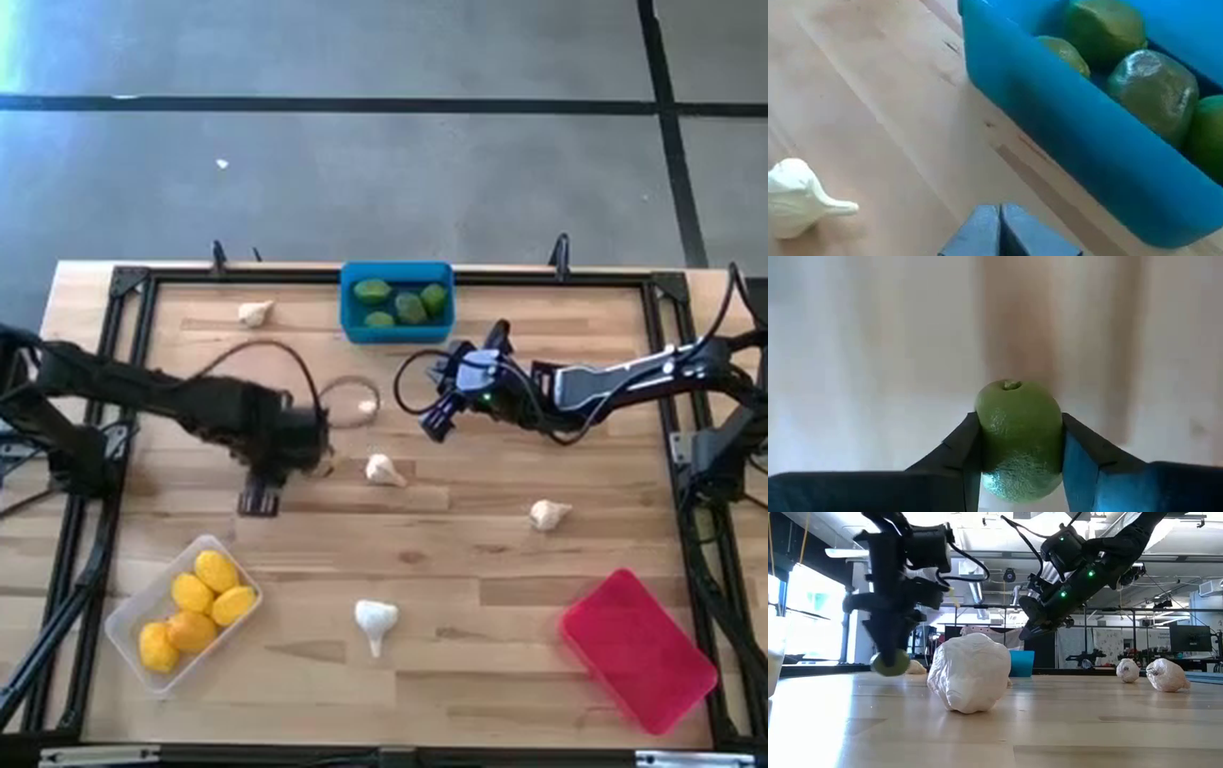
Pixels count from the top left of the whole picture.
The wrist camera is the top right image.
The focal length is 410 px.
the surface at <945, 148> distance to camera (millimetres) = 234
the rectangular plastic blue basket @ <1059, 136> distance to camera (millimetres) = 219
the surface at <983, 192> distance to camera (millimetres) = 218
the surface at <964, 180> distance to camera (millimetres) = 222
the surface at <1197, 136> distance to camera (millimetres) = 220
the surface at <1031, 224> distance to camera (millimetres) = 89
